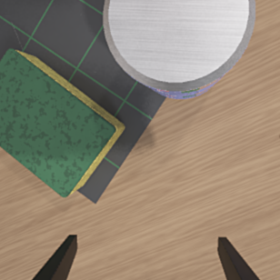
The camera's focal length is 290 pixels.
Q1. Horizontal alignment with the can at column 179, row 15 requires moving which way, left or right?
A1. right

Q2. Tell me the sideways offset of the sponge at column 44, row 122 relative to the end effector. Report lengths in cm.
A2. 8.1 left

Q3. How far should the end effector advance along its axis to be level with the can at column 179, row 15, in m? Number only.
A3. 0.026

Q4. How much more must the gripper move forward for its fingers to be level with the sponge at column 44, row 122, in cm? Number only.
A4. 10.4

